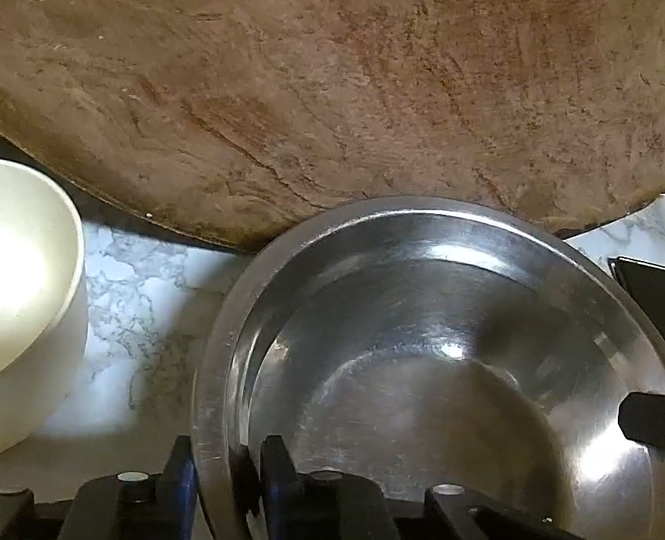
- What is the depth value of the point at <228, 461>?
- 0.127 metres
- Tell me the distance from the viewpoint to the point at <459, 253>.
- 0.214 metres
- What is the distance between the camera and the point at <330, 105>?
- 0.187 metres
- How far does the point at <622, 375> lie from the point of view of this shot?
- 0.203 metres
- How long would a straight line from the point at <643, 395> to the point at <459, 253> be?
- 0.092 metres
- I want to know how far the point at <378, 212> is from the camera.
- 0.199 metres
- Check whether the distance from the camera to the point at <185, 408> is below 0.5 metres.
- yes
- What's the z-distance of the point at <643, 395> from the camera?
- 0.187 metres
